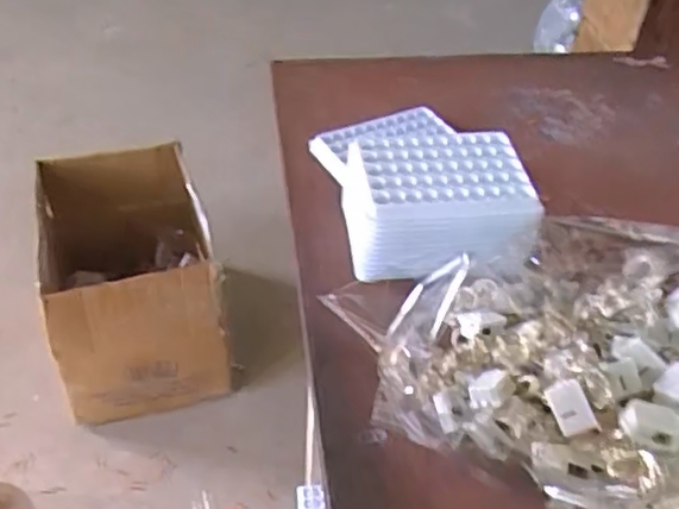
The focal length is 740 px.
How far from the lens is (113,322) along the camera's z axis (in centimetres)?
114.6

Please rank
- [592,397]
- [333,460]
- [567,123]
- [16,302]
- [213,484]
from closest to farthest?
[592,397] → [333,460] → [567,123] → [213,484] → [16,302]

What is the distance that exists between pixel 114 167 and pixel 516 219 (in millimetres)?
1053

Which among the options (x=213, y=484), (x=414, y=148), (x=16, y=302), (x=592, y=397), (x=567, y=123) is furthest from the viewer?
(x=16, y=302)

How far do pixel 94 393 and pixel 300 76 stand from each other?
70.9 centimetres

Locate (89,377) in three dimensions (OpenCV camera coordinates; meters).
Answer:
(-0.407, 0.200, 1.206)

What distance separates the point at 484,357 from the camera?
46.2 cm

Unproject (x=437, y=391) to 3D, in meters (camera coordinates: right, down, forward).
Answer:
(0.059, 0.083, 0.448)

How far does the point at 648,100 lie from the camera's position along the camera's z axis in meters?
0.774

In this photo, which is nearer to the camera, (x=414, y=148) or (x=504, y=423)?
(x=504, y=423)

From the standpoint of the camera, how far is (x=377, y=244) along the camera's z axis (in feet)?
1.737

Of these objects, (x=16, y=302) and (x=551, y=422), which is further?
(x=16, y=302)

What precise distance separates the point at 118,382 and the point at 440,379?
0.890 m

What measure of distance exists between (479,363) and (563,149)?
35.7cm

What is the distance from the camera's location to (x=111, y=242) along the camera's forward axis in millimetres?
1422

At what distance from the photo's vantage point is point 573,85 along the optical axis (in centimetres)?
79.6

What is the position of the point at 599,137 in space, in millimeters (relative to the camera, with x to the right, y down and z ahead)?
(262, -118, 742)

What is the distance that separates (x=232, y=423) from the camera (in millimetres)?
1324

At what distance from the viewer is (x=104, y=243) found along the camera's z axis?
1.419 metres

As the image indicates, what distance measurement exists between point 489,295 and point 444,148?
0.411 ft

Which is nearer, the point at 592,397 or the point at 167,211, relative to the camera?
the point at 592,397

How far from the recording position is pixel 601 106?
77.2cm

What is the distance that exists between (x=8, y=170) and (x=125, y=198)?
59.5cm
